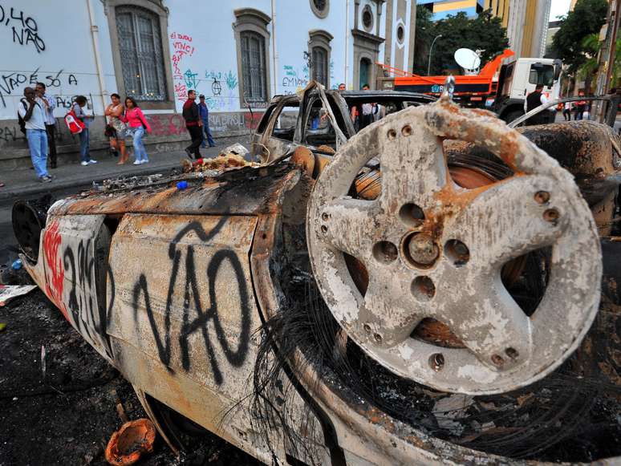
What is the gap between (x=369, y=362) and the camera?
4.35 ft

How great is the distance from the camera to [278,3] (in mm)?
14539

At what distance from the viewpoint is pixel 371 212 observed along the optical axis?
1063 mm

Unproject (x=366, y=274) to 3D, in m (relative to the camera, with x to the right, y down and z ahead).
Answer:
(0.16, 0.12, 1.25)

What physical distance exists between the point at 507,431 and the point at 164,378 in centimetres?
129

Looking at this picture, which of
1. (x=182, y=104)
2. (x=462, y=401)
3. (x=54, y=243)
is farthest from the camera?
(x=182, y=104)

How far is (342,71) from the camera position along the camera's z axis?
1848 centimetres

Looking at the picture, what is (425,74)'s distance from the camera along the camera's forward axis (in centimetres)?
3538

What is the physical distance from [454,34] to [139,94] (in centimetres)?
3322

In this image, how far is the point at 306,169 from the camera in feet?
5.32

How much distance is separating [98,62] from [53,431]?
9933mm

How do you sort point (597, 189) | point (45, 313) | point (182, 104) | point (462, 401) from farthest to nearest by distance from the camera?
point (182, 104) > point (45, 313) > point (597, 189) > point (462, 401)

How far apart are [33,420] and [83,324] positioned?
1.94 feet

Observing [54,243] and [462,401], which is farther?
[54,243]

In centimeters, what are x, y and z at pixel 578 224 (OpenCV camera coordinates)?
(48, -1, 77)

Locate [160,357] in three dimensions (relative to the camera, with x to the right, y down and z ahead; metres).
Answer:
(-0.61, 0.51, 1.73)

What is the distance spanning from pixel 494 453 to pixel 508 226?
60cm

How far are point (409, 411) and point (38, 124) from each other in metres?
9.10

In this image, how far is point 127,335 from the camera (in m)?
1.89

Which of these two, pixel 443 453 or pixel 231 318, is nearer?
pixel 443 453

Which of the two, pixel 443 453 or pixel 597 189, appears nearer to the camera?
pixel 443 453

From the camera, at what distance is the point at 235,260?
56.5 inches

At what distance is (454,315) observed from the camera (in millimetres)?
954
